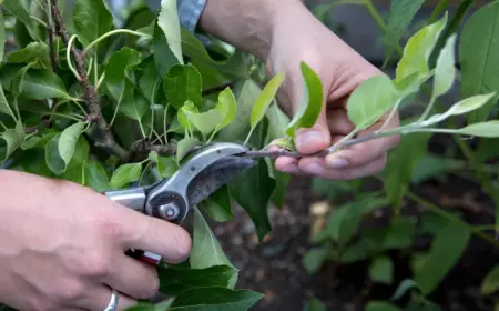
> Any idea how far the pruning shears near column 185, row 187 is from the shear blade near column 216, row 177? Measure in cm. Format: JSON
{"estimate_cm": 2.6}
